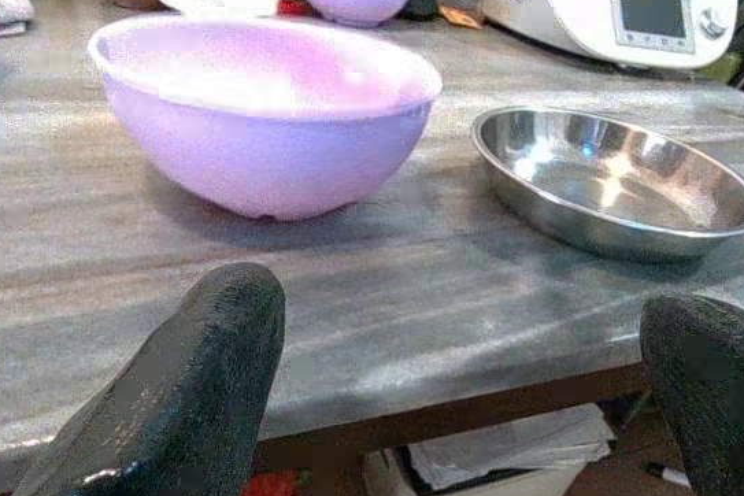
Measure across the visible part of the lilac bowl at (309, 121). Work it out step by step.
Real size: about 12.0 cm
Edge pixels: (112, 104), (420, 131)
Size in pixels = sqrt((420 - 112)^2 + (131 - 104)^2) = 309 px
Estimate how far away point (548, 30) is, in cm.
64.7
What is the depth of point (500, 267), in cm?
25.2
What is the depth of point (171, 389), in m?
0.062
